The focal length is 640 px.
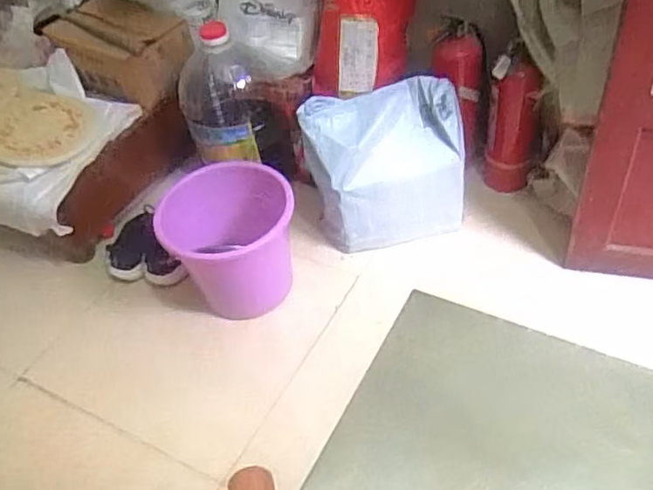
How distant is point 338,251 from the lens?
1681mm

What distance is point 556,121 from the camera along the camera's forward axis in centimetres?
144.6

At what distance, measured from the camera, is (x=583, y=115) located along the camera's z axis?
131.2cm

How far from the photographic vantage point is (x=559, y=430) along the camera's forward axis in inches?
19.80

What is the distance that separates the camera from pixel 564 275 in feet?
5.224

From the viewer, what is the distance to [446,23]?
4.920 feet

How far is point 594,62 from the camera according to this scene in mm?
1261

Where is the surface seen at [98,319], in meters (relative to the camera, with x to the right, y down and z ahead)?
(-0.574, 0.187, 1.656)

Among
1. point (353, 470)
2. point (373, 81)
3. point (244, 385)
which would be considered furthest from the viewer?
point (373, 81)

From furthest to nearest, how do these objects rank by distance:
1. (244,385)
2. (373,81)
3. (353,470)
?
(373,81)
(244,385)
(353,470)

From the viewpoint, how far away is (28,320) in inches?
66.55

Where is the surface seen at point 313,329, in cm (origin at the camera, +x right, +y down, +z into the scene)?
(-2.9, 20.4, 154.5)

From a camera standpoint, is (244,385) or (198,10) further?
(198,10)

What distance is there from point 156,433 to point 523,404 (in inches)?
41.55

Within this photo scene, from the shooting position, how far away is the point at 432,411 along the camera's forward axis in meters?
0.533

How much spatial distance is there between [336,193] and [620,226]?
66.0 cm

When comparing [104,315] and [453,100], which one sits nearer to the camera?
[453,100]

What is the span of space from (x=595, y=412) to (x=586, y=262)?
111.0cm

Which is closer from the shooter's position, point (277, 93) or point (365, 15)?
point (365, 15)

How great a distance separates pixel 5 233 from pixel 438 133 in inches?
48.08

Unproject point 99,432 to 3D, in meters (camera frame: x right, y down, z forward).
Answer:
(-0.487, 0.405, 1.421)

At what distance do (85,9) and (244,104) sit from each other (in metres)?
0.486

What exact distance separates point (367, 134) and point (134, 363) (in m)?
0.772
